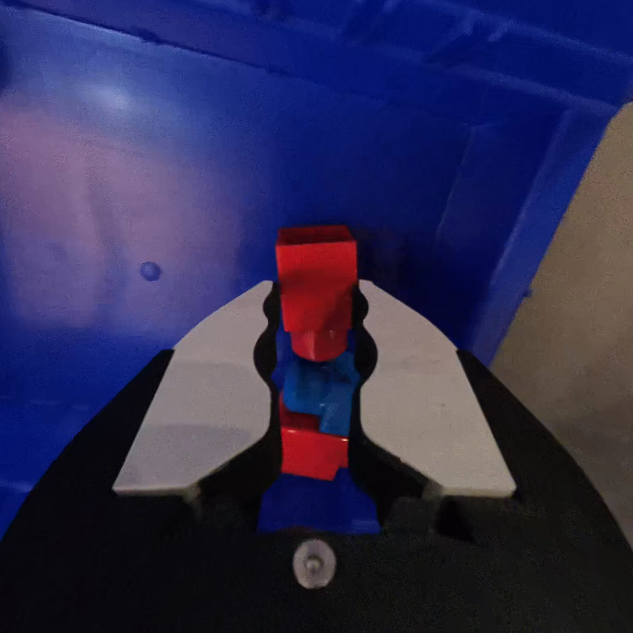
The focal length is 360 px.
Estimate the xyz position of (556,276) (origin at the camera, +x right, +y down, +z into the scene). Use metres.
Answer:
(0.122, -0.020, 0.182)

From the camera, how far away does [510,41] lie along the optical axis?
0.259 feet

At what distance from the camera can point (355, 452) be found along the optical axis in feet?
0.245

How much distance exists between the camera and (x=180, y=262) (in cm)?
16.9

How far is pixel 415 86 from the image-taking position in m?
0.118

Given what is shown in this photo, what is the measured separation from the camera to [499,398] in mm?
79

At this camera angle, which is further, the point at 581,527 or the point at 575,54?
the point at 575,54

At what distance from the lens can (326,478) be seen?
0.191 m

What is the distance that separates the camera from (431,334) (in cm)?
9.8

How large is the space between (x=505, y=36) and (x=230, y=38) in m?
0.082

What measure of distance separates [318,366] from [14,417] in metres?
0.165

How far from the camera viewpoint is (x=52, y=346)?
0.612 ft

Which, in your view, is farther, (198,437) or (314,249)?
(314,249)

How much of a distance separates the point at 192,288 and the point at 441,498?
0.481 ft

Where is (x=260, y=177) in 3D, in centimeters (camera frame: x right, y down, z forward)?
(-2.4, -5.9, 15.3)

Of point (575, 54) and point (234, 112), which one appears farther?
point (234, 112)

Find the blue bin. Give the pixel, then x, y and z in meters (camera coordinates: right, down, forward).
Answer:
(167,164), at (-0.062, -0.063, 0.150)

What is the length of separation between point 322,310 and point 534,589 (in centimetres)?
10.4
